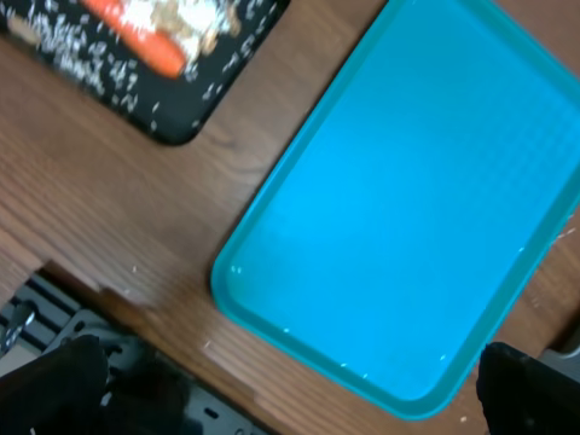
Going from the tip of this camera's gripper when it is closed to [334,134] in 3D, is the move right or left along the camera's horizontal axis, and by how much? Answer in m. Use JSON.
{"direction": "right", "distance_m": 0.045}

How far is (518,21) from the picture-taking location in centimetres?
42.2

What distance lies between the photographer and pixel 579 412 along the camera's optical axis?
0.206 ft

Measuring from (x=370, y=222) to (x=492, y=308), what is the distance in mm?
179

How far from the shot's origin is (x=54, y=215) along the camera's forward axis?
359 millimetres

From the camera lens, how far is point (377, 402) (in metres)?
0.420

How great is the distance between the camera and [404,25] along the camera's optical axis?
398 mm

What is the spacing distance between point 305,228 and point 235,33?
0.199 meters

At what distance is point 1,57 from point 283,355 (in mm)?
380

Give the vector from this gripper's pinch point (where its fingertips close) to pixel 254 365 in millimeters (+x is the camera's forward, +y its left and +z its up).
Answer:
(310, 37, -119)

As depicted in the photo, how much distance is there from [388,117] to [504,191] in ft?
0.524

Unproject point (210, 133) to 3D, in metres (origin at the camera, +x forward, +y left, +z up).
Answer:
(0.377, 0.076, 0.080)

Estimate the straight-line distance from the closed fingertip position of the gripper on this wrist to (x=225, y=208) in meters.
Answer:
0.301

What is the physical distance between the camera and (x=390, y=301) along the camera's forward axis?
1.390 feet

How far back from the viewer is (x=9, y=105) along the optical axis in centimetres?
34.5

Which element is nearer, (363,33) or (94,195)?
(94,195)

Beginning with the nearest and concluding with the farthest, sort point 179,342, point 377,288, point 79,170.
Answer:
point 79,170
point 179,342
point 377,288

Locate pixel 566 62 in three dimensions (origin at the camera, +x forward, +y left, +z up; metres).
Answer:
(0.437, -0.313, 0.176)

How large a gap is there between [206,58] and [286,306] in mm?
254

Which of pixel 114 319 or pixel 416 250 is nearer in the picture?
pixel 114 319

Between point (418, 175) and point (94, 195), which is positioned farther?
point (418, 175)

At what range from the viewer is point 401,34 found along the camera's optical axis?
0.398 m

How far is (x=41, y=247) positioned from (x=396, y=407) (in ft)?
1.300

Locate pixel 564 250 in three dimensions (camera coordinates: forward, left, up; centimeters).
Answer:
(45.9, -32.7, -3.9)

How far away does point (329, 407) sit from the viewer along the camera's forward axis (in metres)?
0.424

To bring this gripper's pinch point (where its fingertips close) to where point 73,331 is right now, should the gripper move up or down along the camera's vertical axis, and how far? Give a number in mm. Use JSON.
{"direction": "down", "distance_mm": 66}

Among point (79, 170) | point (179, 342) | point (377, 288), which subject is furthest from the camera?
point (377, 288)
